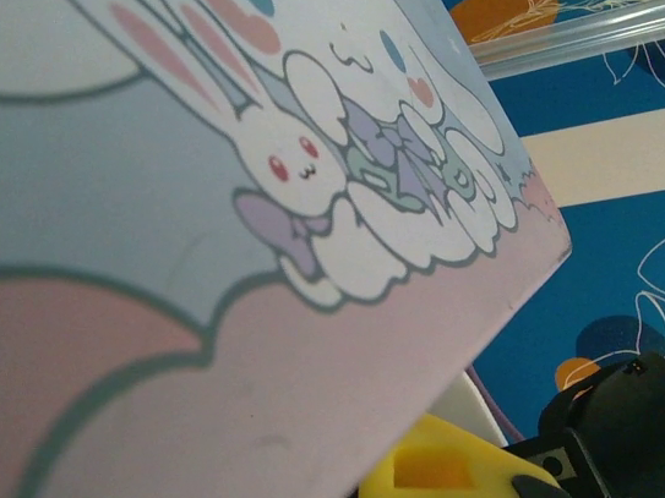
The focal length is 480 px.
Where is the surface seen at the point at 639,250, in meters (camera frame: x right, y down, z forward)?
(0.403, 0.002, 0.638)

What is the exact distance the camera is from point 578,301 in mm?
640

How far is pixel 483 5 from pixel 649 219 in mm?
355

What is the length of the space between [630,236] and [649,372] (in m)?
0.501

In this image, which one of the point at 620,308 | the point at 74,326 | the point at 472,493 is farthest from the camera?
the point at 620,308

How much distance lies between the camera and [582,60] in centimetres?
71.2

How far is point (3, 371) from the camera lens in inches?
1.18

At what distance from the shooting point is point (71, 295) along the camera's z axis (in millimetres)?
34

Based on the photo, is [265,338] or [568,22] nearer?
[265,338]

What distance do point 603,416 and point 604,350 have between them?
46.2 cm

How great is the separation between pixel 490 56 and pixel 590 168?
213 millimetres

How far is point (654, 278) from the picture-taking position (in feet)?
2.052

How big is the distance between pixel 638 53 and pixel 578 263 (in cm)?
32.2

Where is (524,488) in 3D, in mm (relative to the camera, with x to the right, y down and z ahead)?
(24, 30, 61)

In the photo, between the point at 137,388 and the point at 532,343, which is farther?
the point at 532,343

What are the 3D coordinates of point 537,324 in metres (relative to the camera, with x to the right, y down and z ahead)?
(0.271, 0.101, 0.645)

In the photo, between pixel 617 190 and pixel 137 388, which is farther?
pixel 617 190

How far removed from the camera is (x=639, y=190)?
655 mm

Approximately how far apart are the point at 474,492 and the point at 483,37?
0.701 metres

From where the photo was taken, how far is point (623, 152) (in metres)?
0.671

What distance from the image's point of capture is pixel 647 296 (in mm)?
622

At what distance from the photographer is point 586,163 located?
2.233 feet

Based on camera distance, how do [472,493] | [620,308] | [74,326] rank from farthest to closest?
[620,308] > [472,493] > [74,326]
